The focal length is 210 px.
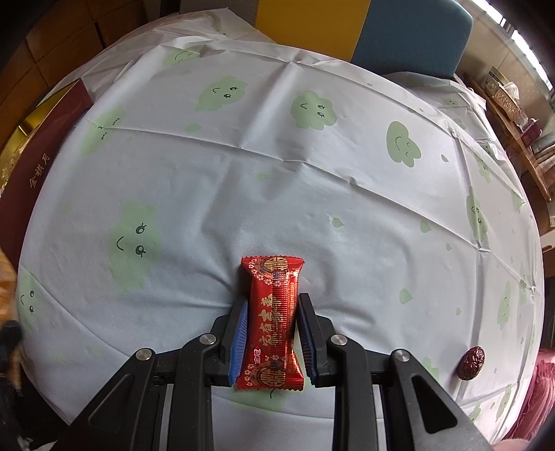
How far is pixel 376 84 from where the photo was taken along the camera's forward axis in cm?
20.3

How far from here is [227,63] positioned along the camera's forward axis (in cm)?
18.9

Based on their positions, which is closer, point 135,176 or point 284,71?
point 135,176

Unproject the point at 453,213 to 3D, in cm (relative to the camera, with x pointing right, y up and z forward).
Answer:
(18.1, 2.9, 15.3)

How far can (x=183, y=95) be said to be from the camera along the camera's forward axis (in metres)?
0.17

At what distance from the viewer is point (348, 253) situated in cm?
13.4

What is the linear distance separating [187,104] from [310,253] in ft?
0.59

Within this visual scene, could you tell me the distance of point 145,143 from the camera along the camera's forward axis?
5.78 inches

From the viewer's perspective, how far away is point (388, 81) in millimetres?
213

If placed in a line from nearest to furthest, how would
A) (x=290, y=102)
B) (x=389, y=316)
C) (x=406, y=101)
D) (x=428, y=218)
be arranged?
(x=389, y=316) → (x=428, y=218) → (x=290, y=102) → (x=406, y=101)

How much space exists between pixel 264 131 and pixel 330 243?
10.4cm

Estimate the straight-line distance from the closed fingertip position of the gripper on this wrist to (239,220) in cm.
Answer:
5.6

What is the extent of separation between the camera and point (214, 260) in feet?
0.41

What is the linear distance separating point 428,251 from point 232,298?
0.15m

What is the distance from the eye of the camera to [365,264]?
0.13 meters

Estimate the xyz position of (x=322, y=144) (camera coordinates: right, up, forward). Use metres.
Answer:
(0.041, 0.080, 0.158)

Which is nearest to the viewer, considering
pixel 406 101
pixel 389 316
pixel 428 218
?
pixel 389 316

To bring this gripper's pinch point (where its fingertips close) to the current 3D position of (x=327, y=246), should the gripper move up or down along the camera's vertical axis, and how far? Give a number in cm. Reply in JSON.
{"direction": "up", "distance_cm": 3.4}

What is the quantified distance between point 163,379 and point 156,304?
0.06 m

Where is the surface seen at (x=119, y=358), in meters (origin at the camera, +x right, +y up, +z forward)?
(-0.101, -0.076, 0.099)

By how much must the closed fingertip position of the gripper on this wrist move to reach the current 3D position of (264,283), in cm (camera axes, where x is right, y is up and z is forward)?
(-0.5, 1.5, -1.8)

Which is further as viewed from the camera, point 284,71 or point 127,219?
point 284,71

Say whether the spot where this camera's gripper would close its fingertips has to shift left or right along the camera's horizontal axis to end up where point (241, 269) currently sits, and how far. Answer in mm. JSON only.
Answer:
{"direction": "left", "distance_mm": 19}

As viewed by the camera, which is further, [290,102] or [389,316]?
[290,102]

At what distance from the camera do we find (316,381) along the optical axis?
0.211 feet

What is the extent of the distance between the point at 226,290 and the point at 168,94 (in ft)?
0.69

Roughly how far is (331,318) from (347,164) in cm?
11.6
